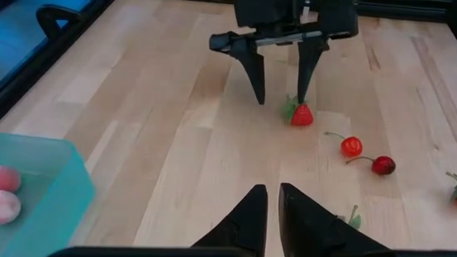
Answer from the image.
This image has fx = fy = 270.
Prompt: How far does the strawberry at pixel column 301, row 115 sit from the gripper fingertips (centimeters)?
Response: 26.1 centimeters

